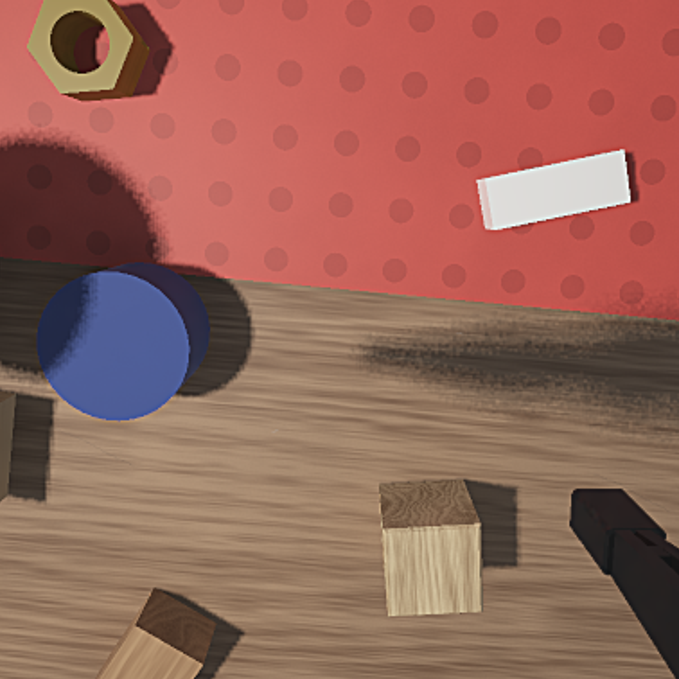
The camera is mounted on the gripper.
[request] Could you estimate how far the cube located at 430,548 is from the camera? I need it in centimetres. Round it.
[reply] 21
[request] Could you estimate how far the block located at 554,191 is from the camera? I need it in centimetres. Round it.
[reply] 21
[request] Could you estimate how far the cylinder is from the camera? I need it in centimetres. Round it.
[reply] 20
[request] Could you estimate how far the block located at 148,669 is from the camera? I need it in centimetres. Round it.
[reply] 23
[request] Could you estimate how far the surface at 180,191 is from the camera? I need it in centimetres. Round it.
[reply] 22
